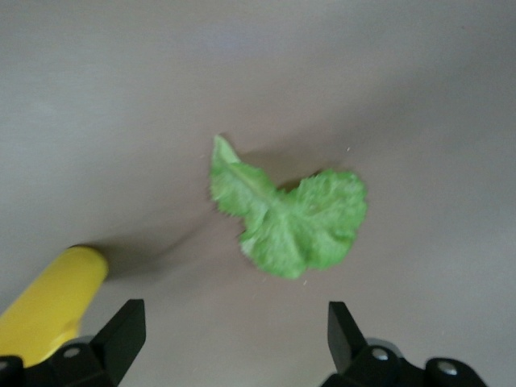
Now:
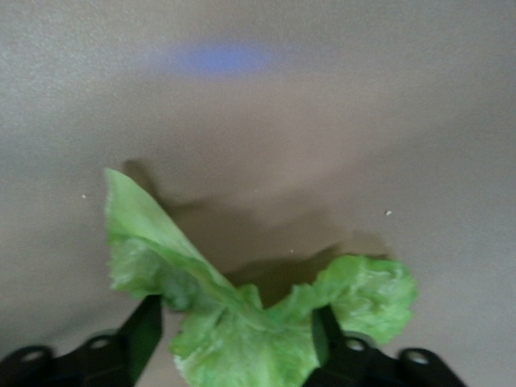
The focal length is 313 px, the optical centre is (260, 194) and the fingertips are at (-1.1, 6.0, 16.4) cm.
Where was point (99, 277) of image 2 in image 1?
[204, 202]
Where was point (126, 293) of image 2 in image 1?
[218, 208]
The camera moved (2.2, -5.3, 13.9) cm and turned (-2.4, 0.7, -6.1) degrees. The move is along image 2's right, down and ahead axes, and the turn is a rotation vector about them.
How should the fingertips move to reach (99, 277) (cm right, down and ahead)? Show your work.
Match in image 1: (204, 202)
Lens distortion: small
Without the rotation = (204, 202) rotated by (2.4, -0.7, 6.1) degrees = (200, 183)
Shift in x = 200 - 99 = 101 px
Pixels from centre = 200 - 260 = -60 px
Depth = (focal length × move right - pixels from centre × move ahead) / shift = (313 × 2.2 - (-60) × 13.9) / 101 = (688.6 - (-834)) / 101 = 1522.6 / 101 = 15.1 cm
Right of the camera = (x - centre x) × depth / focal length = (99 - 260) × 15.1 / 313 = -7.8 cm
Down from the camera = (y - centre y) × depth / focal length = (277 - 194) × 15.1 / 313 = 4.0 cm
From the fingertips = (right, down, depth) - fingertips = (-7.8, 4.0, 15.1) - (-1.1, 6.0, 16.4) = (-6.7, -2.0, -1.3) cm
Would closing now pinch that exact spot? no
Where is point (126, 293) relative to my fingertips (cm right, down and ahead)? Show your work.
Match in image 1: (218, 208)
Lens distortion: small
Without the rotation = (218, 208) rotated by (2.4, -0.7, 6.1) degrees = (214, 190)
Shift in y = 190 - 293 = -103 px
Pixels from centre = 190 - 194 = -4 px
Depth = (focal length × move down - pixels from centre × move ahead) / shift = (313 × (-5.3) - (-4) × 13.9) / (-103) = (-1658.9 - (-55.6)) / (-103) = -1603.3 / (-103) = 15.6 cm
Right of the camera = (x - centre x) × depth / focal length = (126 - 260) × 15.6 / 313 = -6.7 cm
Down from the camera = (y - centre y) × depth / focal length = (293 - 194) × 15.6 / 313 = 4.9 cm
From the fingertips = (right, down, depth) - fingertips = (-6.7, 4.9, 15.6) - (-1.1, 6.0, 16.4) = (-5.6, -1.1, -0.8) cm
Would closing now pinch that exact spot? no
